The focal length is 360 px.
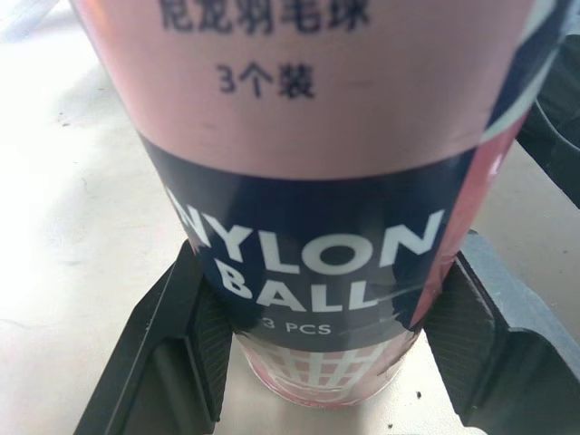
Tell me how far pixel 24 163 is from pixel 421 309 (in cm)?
20.9

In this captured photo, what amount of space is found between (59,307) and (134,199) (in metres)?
0.05

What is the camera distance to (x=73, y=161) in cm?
18.3

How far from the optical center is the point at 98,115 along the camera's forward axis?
0.21m

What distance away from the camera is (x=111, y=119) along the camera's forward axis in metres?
0.21

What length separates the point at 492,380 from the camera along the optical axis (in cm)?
6.1

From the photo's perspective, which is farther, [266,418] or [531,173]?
[531,173]

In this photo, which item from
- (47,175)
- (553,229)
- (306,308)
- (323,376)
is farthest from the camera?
(47,175)

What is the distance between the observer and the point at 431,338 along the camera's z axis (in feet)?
0.27

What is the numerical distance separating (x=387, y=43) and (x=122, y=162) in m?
0.17

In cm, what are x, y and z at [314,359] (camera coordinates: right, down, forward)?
(0.5, 2.8, 7.0)

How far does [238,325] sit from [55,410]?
71 mm

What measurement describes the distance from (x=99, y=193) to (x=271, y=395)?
0.12 meters

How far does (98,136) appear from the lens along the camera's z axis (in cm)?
19.9

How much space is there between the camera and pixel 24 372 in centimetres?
10.8

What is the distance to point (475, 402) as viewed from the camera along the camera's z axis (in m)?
0.07

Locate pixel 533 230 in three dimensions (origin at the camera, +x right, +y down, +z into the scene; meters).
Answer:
(0.090, 0.006, 0.131)

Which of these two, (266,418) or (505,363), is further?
(266,418)

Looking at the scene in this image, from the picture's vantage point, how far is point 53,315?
121mm

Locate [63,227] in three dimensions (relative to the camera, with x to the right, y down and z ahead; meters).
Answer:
(-0.097, 0.005, 0.151)

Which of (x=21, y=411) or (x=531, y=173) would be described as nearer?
(x=21, y=411)

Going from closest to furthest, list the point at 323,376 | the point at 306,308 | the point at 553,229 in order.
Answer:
the point at 306,308 < the point at 323,376 < the point at 553,229
